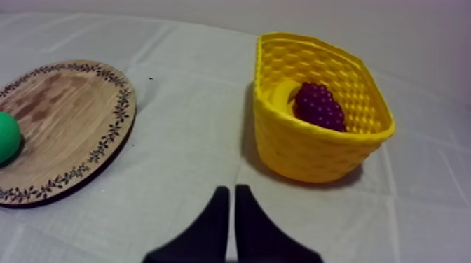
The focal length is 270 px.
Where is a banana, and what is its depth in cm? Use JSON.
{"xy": [280, 94], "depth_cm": 42.1}
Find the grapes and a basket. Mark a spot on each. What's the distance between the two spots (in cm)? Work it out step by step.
Grapes: pixel (319, 105), depth ~ 39.5 cm
Basket: pixel (315, 150), depth ~ 27.7 cm
Offset across the image ~ 7.1 cm
Depth offset = 39.5 - 27.7 = 11.8 cm
Distance = sqrt(offset across the image**2 + depth offset**2) = sqrt(7.1**2 + 11.8**2) = 13.8 cm
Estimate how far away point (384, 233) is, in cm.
30.0
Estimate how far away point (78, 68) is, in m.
0.418
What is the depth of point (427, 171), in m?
0.398
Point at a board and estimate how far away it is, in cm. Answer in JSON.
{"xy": [78, 105], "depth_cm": 36.2}
